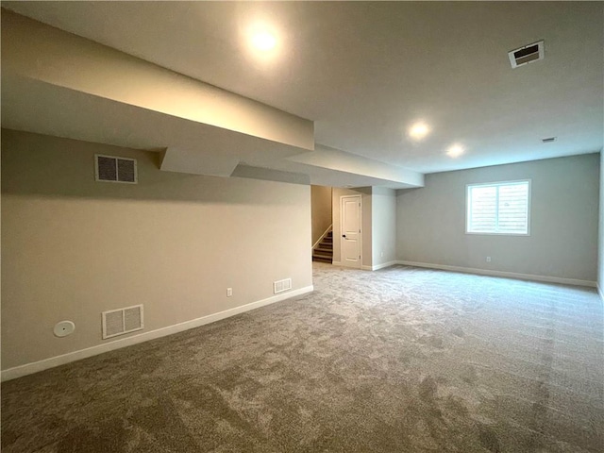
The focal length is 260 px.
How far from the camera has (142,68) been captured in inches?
76.6

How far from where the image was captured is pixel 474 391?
2.14 metres

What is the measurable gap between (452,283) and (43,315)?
255 inches

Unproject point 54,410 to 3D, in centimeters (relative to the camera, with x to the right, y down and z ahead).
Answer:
(-188, 139, 201)

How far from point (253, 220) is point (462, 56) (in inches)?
130

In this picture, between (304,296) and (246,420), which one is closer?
(246,420)

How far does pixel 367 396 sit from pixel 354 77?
2592mm

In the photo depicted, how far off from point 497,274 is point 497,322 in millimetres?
3424

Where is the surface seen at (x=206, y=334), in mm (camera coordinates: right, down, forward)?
(-1203, 1357, 3326)

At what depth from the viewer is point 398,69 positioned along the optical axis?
6.91ft

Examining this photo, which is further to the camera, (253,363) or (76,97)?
(253,363)

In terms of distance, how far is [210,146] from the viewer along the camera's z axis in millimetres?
2891

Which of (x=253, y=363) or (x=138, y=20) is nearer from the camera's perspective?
(x=138, y=20)

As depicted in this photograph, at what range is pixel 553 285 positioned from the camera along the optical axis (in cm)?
533

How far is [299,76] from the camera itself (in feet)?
7.19

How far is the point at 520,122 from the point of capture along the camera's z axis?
11.0ft

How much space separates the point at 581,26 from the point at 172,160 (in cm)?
371

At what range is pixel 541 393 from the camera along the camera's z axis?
2.12 meters

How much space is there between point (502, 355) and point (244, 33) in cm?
364

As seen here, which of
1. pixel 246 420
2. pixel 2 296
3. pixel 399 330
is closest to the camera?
pixel 246 420

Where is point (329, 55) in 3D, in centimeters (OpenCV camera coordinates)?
(20, -123, 190)

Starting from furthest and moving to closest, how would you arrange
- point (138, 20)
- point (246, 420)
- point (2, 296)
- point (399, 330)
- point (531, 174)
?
point (531, 174), point (399, 330), point (2, 296), point (246, 420), point (138, 20)

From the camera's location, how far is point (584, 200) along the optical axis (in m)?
5.20
